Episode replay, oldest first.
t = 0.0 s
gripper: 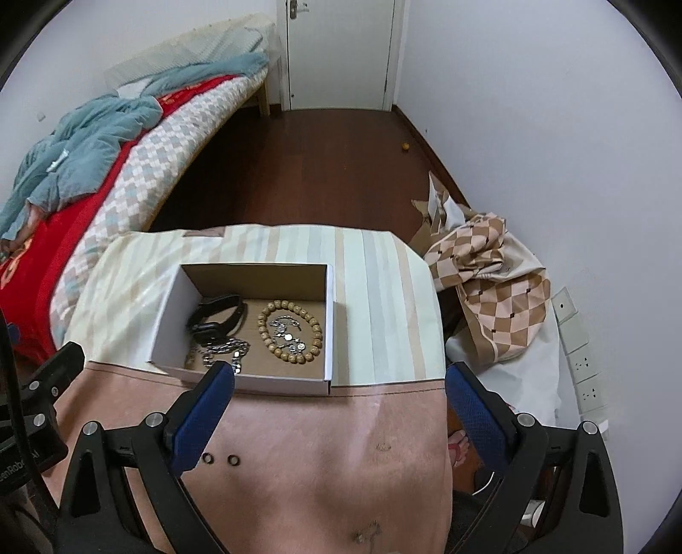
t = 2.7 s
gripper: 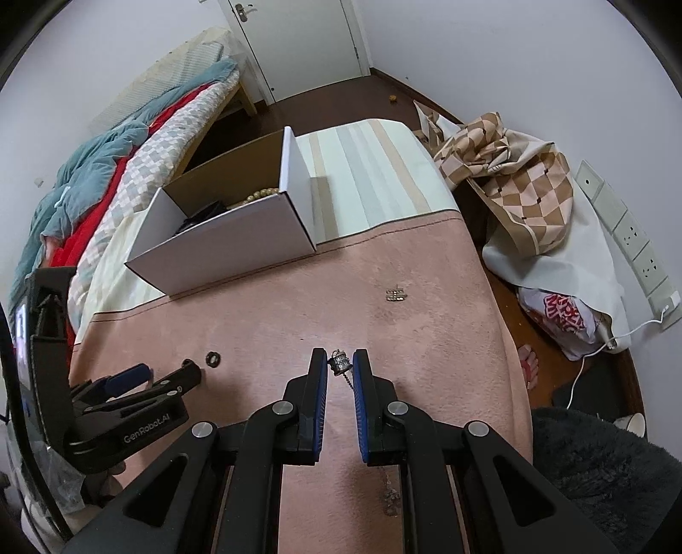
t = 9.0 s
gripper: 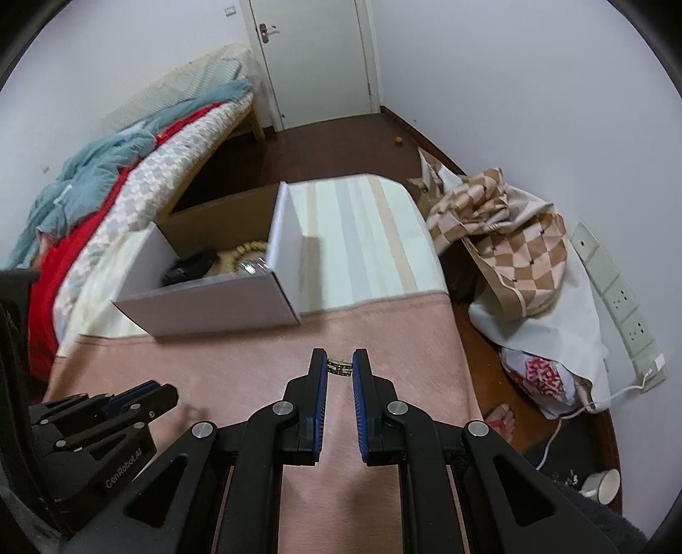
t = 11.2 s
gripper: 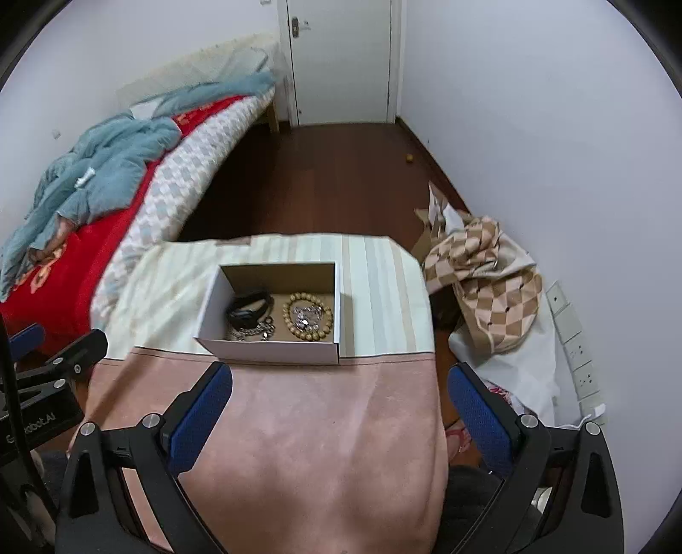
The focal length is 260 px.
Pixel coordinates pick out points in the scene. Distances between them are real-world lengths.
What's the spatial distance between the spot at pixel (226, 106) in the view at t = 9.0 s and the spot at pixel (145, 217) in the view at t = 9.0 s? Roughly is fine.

1.04 meters.

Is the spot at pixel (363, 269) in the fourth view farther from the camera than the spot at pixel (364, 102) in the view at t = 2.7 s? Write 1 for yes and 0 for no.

0

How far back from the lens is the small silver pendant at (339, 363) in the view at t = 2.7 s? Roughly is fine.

0.13 meters.

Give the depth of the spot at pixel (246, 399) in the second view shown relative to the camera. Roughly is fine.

0.17 meters.

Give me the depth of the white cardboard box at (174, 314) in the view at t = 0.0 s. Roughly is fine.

0.24 meters.

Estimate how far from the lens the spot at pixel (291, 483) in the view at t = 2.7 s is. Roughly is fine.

0.13 meters.

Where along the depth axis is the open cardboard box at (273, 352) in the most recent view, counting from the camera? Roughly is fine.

0.30 meters.

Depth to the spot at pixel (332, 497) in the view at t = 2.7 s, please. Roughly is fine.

0.13 meters.

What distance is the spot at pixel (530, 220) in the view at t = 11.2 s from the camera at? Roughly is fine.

0.67 meters.

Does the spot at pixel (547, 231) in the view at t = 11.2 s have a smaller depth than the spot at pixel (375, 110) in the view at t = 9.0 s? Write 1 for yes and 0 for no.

1

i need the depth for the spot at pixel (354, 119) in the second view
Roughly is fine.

1.23 meters.

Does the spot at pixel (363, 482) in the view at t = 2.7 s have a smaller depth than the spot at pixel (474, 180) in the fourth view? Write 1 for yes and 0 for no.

1

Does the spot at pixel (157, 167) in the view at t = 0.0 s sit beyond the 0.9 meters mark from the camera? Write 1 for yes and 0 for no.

0

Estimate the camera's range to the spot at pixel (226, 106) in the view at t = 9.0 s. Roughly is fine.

1.10 meters.

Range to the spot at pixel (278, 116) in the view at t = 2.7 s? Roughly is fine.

1.53 meters.

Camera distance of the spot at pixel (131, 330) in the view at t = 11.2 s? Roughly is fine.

0.35 meters.

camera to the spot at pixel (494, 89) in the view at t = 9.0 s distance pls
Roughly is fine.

0.56 meters.

